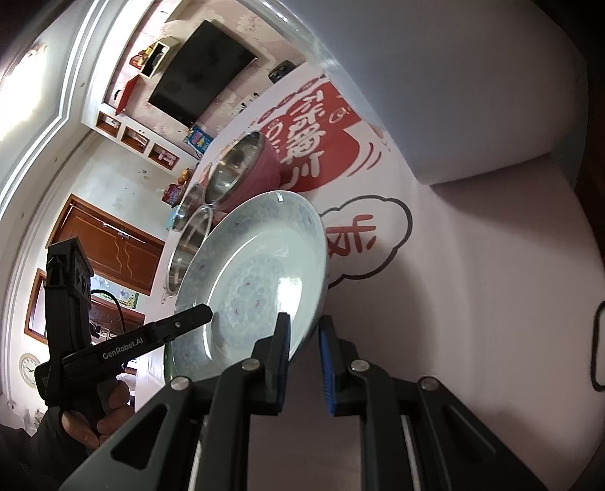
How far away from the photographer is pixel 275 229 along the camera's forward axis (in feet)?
0.627

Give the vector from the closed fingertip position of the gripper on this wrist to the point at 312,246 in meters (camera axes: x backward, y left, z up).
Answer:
(-0.027, -0.005, 0.046)

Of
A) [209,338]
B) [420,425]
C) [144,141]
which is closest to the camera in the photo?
[420,425]

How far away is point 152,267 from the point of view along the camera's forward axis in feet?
10.256

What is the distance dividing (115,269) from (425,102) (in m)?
3.874

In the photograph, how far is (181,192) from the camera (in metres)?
2.299

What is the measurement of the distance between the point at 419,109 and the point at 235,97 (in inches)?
90.97

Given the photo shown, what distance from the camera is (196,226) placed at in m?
0.356

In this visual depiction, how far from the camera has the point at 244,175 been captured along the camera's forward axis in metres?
0.233

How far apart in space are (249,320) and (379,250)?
111 millimetres

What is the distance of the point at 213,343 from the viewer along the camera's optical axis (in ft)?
0.610

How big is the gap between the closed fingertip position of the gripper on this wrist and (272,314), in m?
0.035

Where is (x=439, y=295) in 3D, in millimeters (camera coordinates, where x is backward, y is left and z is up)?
(-120, -81, -21)

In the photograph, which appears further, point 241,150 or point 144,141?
point 144,141

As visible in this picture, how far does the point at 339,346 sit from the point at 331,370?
1.7cm

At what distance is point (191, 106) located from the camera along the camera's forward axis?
1712 millimetres

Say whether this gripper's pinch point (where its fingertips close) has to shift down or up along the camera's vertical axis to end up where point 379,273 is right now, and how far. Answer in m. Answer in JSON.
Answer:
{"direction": "up", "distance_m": 0.027}

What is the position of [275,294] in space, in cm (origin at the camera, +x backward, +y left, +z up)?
(-16.3, 2.0, -2.4)

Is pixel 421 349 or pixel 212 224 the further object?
pixel 212 224

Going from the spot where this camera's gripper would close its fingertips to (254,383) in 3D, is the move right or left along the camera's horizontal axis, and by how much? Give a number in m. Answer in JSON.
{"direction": "left", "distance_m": 0.018}

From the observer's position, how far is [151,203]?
3.169 m

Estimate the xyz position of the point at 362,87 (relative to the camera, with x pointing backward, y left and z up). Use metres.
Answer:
(-0.074, -0.025, 0.072)

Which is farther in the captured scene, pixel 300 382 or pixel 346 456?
pixel 300 382

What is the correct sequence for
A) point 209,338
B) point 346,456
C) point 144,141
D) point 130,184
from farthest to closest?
point 130,184
point 144,141
point 209,338
point 346,456

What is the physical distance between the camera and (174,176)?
265.8 centimetres

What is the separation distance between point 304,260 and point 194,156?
2.808 metres

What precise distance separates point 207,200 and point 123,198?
3.802 metres
